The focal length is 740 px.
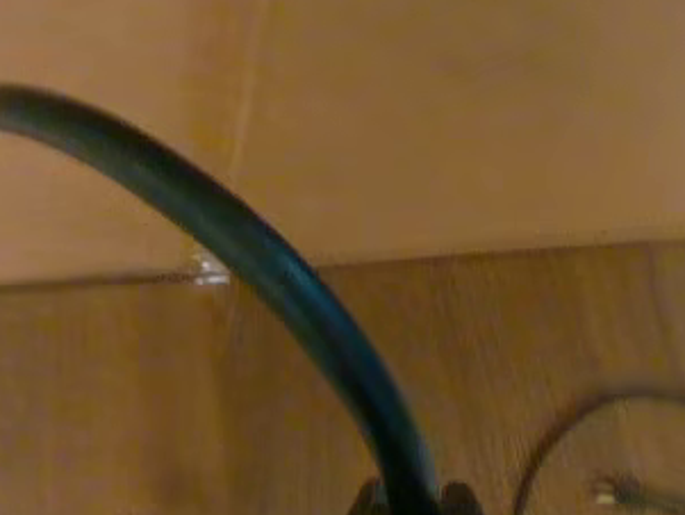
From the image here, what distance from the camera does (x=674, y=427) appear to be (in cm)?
54.2

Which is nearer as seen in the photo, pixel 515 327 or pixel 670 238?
pixel 515 327

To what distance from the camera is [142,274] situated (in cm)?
51.4

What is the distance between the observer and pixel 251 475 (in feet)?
1.544

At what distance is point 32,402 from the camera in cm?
46.7

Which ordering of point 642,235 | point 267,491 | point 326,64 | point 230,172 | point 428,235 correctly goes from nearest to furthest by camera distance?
point 326,64, point 230,172, point 267,491, point 428,235, point 642,235

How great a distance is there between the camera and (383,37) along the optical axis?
0.324 m

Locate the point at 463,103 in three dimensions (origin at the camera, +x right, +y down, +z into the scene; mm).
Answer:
(63, -80, 379)

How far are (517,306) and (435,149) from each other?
7.66 inches

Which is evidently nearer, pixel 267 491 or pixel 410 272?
pixel 267 491

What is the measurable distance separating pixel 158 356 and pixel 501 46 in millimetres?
293

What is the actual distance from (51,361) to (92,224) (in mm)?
90

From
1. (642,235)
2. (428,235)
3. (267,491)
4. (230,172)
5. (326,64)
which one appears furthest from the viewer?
(642,235)

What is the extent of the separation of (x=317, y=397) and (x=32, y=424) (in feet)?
0.559

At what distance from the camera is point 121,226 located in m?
0.476

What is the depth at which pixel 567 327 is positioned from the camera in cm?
56.2

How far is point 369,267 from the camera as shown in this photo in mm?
550

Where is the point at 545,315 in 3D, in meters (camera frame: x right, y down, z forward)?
(0.158, 0.045, 0.563)

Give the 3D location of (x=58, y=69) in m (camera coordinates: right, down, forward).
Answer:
(-0.114, -0.076, 0.315)

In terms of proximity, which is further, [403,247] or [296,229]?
[403,247]

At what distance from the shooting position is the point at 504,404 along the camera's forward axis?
52.4cm

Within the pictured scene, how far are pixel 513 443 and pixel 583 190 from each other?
0.185m

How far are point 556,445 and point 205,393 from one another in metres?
0.247
